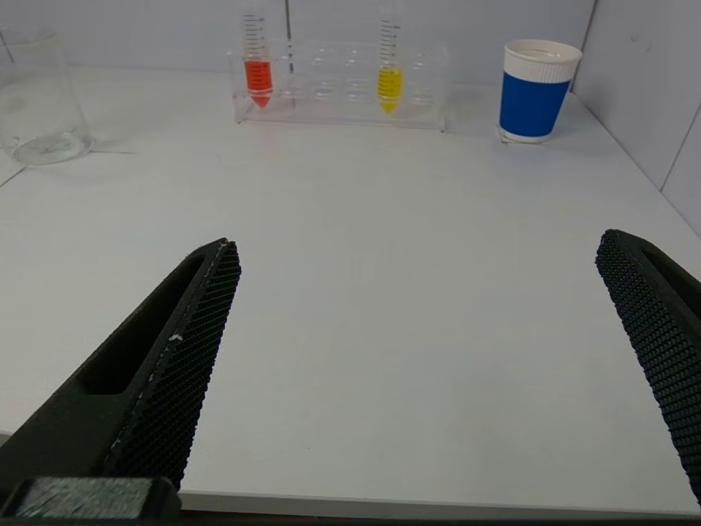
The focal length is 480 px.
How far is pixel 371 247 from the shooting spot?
1.172 ft

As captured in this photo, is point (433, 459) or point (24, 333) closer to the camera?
point (433, 459)

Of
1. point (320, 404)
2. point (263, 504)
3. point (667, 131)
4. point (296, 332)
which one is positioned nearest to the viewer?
point (263, 504)

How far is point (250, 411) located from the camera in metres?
0.24

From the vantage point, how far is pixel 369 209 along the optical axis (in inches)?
15.77

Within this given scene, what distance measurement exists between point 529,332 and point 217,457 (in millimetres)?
190

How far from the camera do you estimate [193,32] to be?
66.1 centimetres

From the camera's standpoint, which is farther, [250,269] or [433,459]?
[250,269]

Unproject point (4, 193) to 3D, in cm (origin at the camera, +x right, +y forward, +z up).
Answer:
(-29.0, 41.7, 5.8)

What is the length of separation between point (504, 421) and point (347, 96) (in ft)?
1.35

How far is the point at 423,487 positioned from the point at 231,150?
381 mm

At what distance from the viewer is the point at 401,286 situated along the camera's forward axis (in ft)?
1.06

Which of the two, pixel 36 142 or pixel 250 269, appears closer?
pixel 250 269

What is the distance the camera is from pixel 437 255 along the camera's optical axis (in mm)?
351

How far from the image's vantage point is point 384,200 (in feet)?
1.35

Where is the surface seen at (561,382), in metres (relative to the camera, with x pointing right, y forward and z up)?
(0.117, 0.256, -0.066)

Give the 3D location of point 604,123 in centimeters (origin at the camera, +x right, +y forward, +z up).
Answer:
(30.6, 55.2, 16.7)

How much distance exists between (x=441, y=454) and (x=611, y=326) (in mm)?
148

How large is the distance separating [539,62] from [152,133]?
0.40m

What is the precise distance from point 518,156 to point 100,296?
0.40 m

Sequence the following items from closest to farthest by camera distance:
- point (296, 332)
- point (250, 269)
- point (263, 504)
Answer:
1. point (263, 504)
2. point (296, 332)
3. point (250, 269)

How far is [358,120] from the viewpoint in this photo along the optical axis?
546 millimetres

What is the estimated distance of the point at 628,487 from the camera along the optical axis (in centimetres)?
20.8
